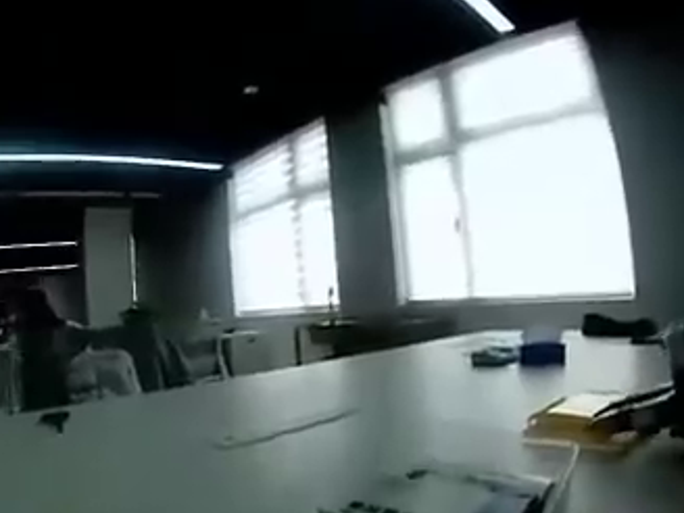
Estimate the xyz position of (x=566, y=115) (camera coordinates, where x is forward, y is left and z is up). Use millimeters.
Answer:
(2373, -1347, 907)

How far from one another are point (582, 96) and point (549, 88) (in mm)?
238

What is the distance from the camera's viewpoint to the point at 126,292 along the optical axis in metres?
5.335

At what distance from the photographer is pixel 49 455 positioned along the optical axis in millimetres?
547

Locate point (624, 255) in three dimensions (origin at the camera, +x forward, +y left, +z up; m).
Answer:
(2.140, -1.585, 0.066)

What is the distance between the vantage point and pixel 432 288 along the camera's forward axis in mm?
3122

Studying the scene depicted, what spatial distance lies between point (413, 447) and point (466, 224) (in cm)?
253.3

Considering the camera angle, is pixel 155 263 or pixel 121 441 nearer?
pixel 121 441

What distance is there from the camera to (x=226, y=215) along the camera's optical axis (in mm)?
4936

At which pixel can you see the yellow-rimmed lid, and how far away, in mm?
(582, 416), 498 mm

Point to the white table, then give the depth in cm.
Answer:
(155, 489), 43.7 cm

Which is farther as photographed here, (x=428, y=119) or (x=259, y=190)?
(x=259, y=190)

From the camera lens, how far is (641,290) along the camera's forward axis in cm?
201.0

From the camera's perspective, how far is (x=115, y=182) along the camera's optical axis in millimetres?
4908

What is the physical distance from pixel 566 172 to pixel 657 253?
0.737m

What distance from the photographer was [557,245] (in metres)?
2.441

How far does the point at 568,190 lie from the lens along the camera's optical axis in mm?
2389

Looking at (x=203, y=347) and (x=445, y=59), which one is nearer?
(x=445, y=59)

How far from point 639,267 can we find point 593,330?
29.08 inches
